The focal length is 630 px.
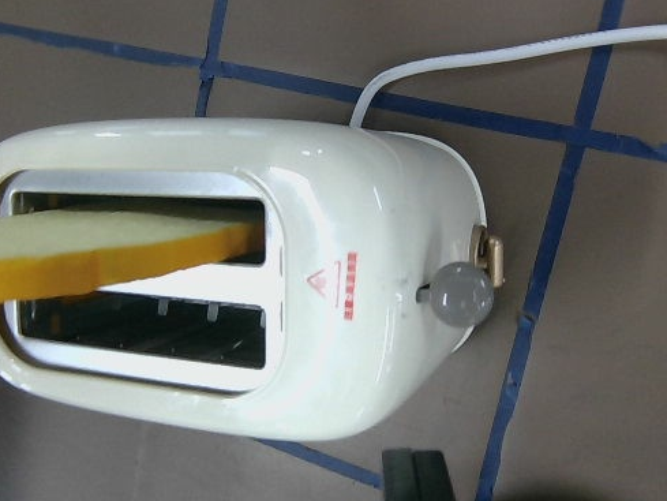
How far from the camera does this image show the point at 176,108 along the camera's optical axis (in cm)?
44.4

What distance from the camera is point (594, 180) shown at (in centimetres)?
34.2

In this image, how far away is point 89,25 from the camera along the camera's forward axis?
1.530ft

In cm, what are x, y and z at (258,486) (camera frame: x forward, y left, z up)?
(44.8, 5.3, -16.7)

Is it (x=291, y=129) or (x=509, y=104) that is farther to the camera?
(x=509, y=104)

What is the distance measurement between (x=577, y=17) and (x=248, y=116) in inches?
8.29

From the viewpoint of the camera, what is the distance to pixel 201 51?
0.432 meters

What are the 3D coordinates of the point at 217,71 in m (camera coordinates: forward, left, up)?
(0.428, 0.077, 0.120)

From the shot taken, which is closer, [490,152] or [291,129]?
[291,129]

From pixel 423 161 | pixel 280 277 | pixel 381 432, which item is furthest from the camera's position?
pixel 381 432

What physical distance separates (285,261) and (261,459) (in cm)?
25.1

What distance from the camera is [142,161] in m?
0.261

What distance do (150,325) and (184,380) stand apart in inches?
1.79

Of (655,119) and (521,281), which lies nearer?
(655,119)

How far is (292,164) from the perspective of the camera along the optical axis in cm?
23.6

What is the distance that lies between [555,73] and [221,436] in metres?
0.328

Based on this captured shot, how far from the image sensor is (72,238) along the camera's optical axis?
229mm

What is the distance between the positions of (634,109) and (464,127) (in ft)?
0.304

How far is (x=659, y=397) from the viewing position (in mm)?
339

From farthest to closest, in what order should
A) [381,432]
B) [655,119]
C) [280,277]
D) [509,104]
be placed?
[381,432] > [509,104] > [655,119] > [280,277]

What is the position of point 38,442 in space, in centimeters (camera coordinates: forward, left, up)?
(52.6, 24.0, -15.7)

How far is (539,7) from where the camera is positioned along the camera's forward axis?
345 millimetres

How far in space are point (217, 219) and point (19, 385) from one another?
0.423 ft
